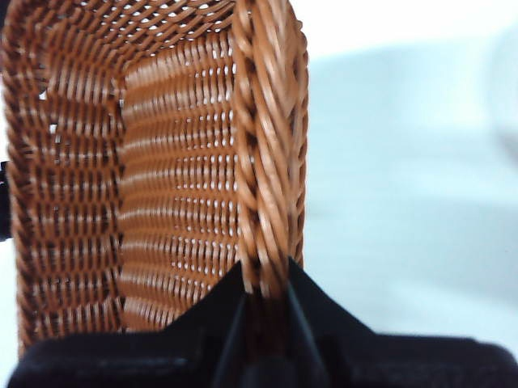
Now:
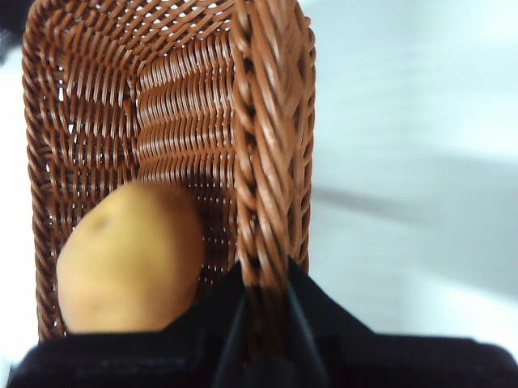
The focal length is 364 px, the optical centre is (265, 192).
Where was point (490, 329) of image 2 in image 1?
[338, 263]
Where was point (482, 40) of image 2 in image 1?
[342, 95]
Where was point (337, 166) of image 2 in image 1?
hidden
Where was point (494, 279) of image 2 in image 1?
[341, 233]
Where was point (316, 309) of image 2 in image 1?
on the gripper
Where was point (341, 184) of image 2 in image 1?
hidden
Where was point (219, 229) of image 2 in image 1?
moved
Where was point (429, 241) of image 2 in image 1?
[307, 212]
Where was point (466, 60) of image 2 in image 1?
[333, 106]
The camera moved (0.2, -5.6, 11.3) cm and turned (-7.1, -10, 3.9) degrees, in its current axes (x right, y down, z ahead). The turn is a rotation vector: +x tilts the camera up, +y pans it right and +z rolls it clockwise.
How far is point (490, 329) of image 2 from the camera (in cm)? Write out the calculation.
In image 1: (338, 263)
Lens distortion: small
With the camera's turn undone = (338, 263) rotated by (7.1, 10, -3.9) degrees = (409, 212)
Disparity in y = 212 - 329 = -117 px
Pixels from centre = 212 - 192 = 20 px
Depth = (focal length × move down - pixels from centre × move ahead) / disparity = (364 × (-5.6) - 20 × 11.3) / (-117) = (-2038.4 - 226) / (-117) = -2264.4 / (-117) = 19.4 cm
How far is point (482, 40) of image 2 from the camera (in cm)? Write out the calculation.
In image 1: (342, 95)
Lens distortion: small
With the camera's turn undone = (342, 95) rotated by (7.1, 10, -3.9) degrees = (408, 30)
Disparity in x = 408 - 482 = -74 px
Pixels from centre = 408 - 265 = 143 px
Depth = (focal length × move right - pixels from centre × move ahead) / disparity = (364 × 0.2 - 143 × 11.3) / (-74) = (72.8 - 1615.9) / (-74) = -1543.1 / (-74) = 20.9 cm
